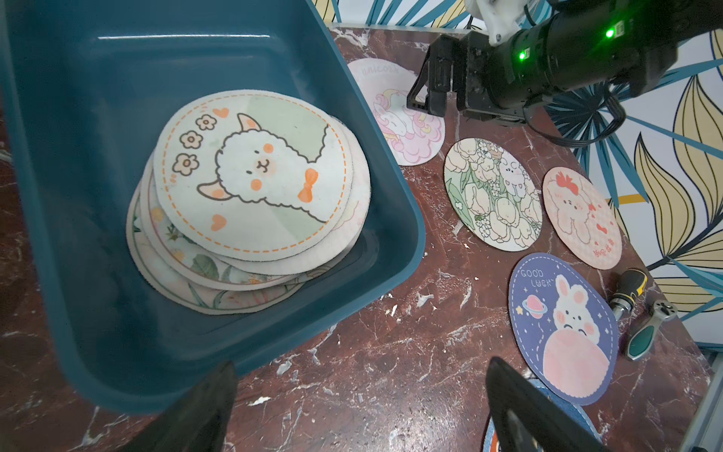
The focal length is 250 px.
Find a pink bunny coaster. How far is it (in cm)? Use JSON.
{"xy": [581, 215], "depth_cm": 43.9}
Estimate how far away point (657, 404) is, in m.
0.351
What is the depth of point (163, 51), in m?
0.276
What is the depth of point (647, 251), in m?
0.499
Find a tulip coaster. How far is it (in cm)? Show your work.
Position in the image: (493, 193)
Edge pixels: (449, 150), (537, 238)
Apparent span = sqrt((537 - 449)^2 + (238 - 150)^2) = 124 px
True span: about 18.1 cm
Distance = focal length * true span / apparent span = 250 * 18.1 / 124 = 36.5 cm
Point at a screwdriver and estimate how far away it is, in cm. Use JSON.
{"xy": [633, 278], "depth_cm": 39.2}
